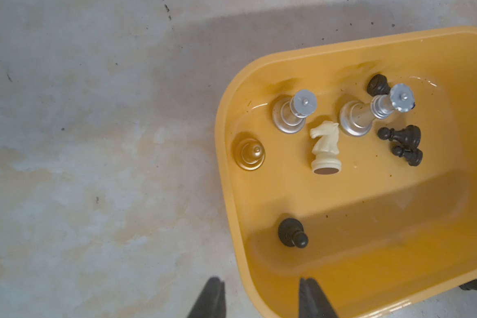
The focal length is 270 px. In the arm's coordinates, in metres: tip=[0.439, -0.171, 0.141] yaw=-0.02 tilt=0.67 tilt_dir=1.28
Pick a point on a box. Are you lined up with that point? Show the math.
Box: pixel (467, 135)
Going straight down, the gripper lands at: (229, 244)
Offset right in the picture: about 0.228 m
Offset up in the picture: about 0.072 m
Picture right, in the arm's axes = (cos(yaw), sin(yaw)) = (cos(-0.02), sin(-0.02)) = (1.000, -0.020)
Picture up, in the arm's axes = (-sin(yaw), cos(yaw)) = (0.020, 1.000)
Move = offset right * picture right + offset up * picture up = 0.228 * (1.000, -0.020) + 0.072 * (0.020, 1.000) = (0.229, 0.067) m
New position = tip + move = (0.439, -0.171) + (0.229, 0.067) = (0.668, -0.104) m
Length of the move = sqrt(0.229^2 + 0.067^2) = 0.239 m
Lined up (within 0.02 m)? 0.239 >= 0.02, so no
